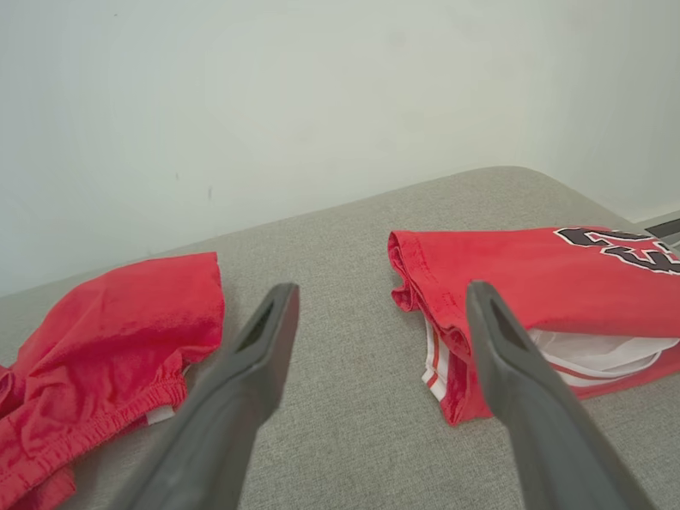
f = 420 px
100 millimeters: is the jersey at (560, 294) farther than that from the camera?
Yes.
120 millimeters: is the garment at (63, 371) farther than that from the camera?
Yes.
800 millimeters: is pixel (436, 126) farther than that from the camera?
No.
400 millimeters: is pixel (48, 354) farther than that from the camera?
No.
